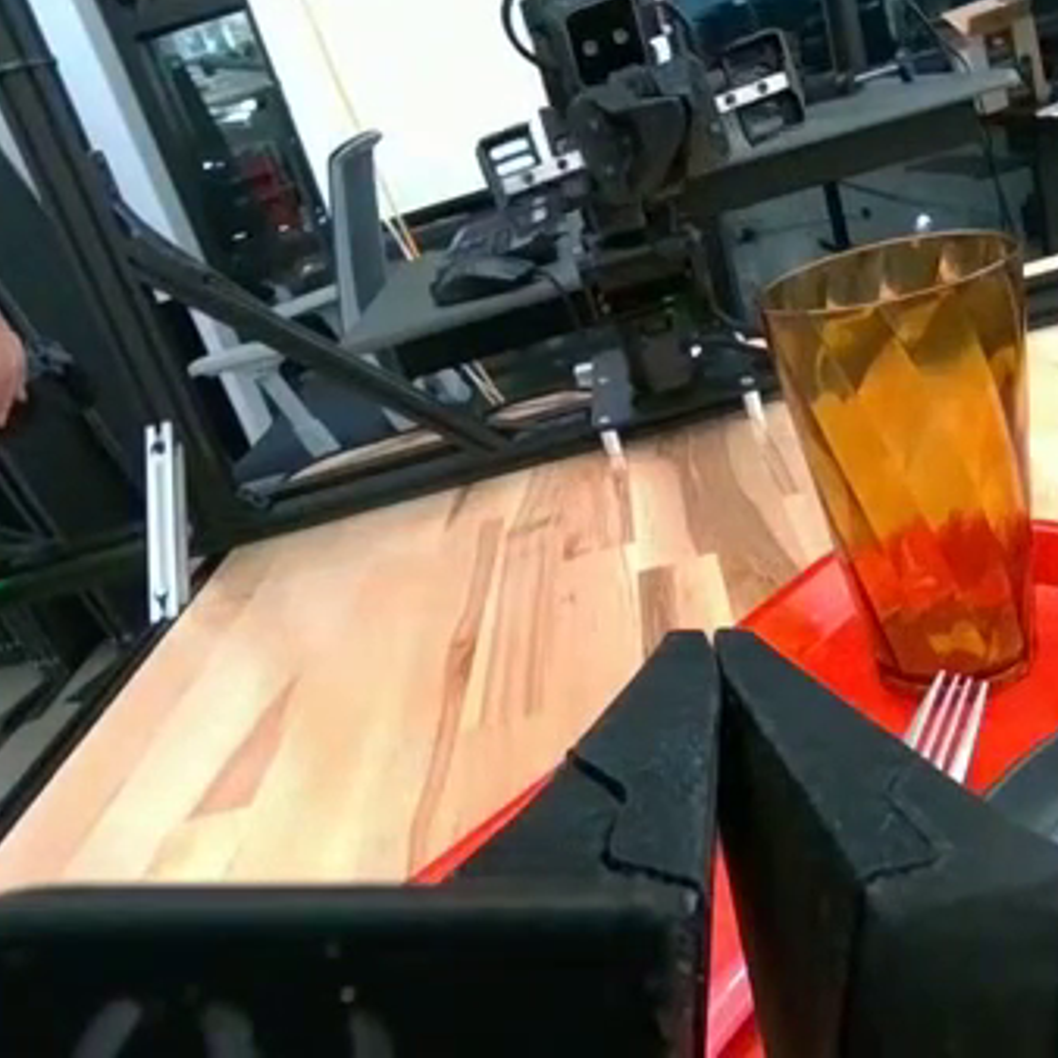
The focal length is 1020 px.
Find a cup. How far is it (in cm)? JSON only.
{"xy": [899, 317], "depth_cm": 31.2}
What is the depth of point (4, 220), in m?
2.851
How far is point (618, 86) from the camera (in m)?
0.544
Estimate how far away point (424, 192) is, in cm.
341.1
